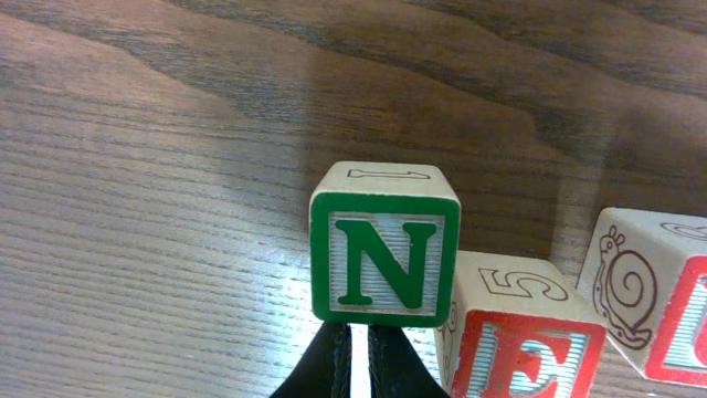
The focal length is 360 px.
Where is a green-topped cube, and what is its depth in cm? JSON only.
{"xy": [383, 205], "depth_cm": 6.8}
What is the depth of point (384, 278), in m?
0.07
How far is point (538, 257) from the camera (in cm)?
10.2
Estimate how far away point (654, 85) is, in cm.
8.7
